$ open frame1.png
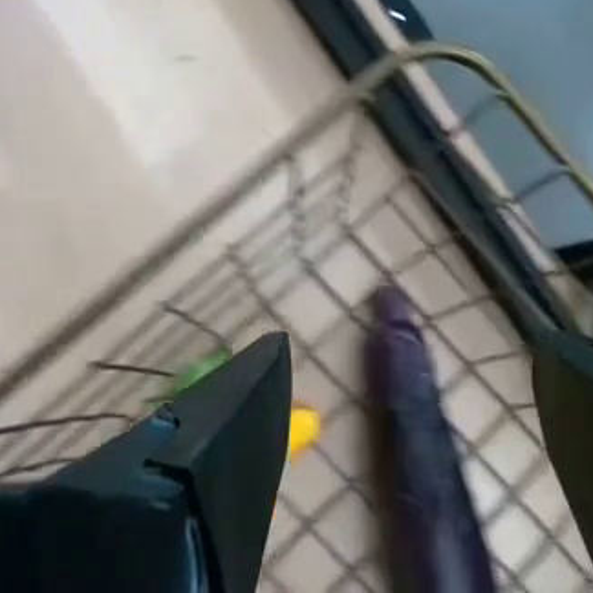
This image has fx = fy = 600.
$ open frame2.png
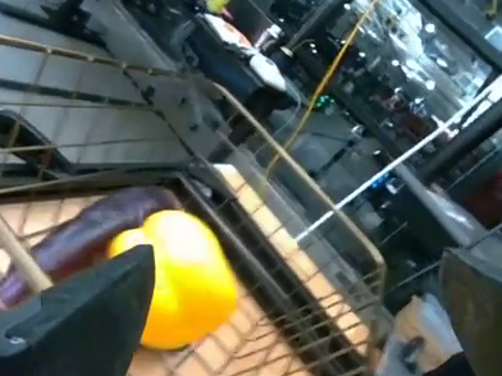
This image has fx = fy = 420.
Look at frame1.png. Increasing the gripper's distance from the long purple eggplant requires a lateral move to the left.
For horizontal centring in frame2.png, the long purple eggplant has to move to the right.
